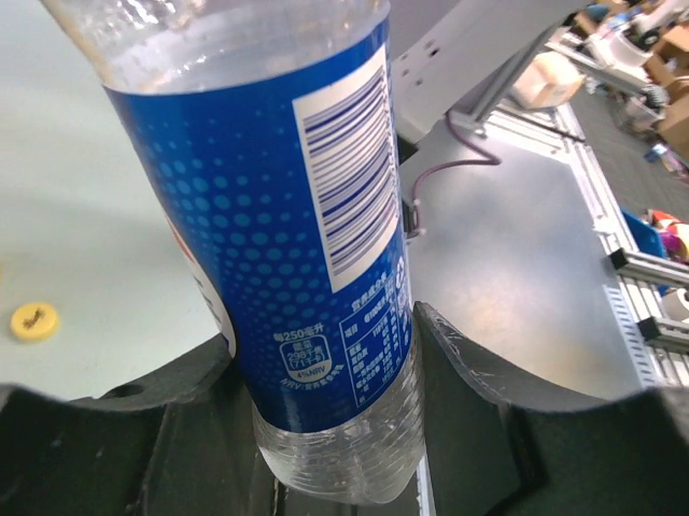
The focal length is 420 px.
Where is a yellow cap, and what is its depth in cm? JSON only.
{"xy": [34, 321], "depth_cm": 32.7}
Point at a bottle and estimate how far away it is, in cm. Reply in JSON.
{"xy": [252, 102], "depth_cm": 5.7}
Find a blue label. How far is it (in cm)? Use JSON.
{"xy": [271, 172], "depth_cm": 6.3}
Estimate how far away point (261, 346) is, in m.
0.09
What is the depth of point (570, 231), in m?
0.67
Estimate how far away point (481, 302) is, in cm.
51.9
